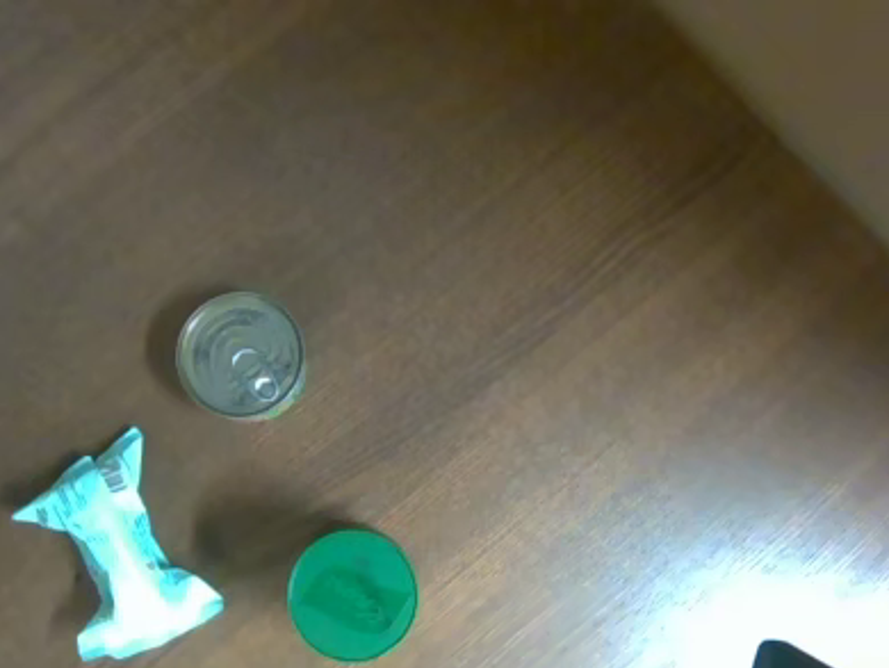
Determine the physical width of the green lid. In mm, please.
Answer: 64 mm
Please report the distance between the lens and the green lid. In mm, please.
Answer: 371 mm
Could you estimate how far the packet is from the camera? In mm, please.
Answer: 412 mm
